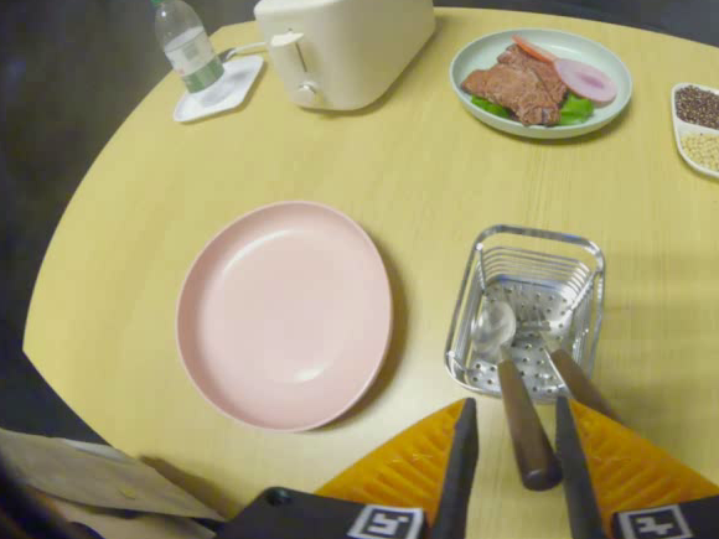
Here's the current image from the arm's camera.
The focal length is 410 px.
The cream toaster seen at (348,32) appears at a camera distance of 32.9 cm.
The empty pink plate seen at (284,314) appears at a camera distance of 34.4 cm.
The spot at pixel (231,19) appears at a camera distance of 77.2 cm.
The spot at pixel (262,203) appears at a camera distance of 41.5 cm.
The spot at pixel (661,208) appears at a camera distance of 27.6 cm.
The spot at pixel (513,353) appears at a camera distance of 26.2 cm.
